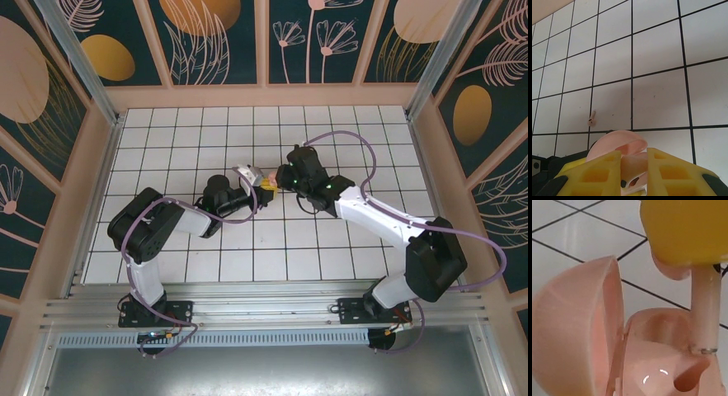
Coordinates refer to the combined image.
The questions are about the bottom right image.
Report the depth value at the lid at (567, 337). In inches, please. Return JSON.
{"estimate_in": 2.4}
Please report the distance between the lens and the spot at (689, 297). In inches, please. Return JSON.
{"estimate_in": 14.7}
Distance of the spot at (661, 216) from the lens, in inches? Return JSON.
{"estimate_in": 3.0}
Range to the earbud at (704, 305), in inches? Return JSON.
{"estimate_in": 3.1}
Depth to the spot at (647, 380), please. In inches, please. Return JSON.
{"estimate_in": 3.0}
Find the real distance, not the image one, between the lid at (567, 337) and the earbud at (704, 305). In inches, please. Return JSON.
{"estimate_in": 1.2}
Which is more close to camera, the spot at (582, 337) or the spot at (687, 274)? Return JSON.
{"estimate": "spot at (582, 337)"}
